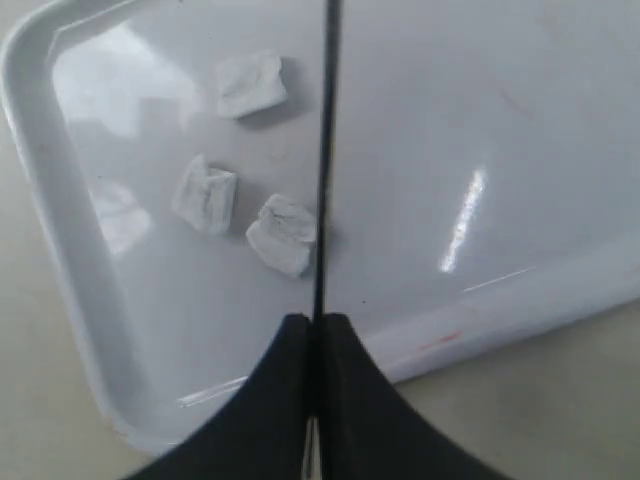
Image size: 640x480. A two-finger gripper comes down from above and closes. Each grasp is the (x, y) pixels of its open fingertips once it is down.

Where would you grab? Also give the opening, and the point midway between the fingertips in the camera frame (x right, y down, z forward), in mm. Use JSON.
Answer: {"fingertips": [[183, 267], [238, 125]], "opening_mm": 61, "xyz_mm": [-43, -9, 197]}

